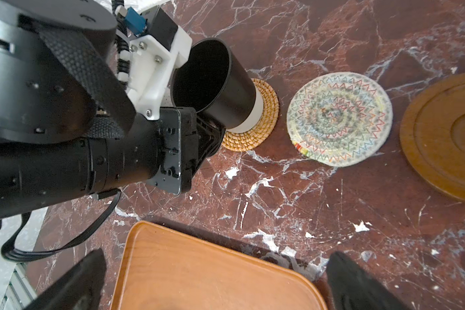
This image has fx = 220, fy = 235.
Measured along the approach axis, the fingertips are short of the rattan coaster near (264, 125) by 21cm.
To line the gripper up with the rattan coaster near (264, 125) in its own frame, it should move 7cm to the right and 4cm down.
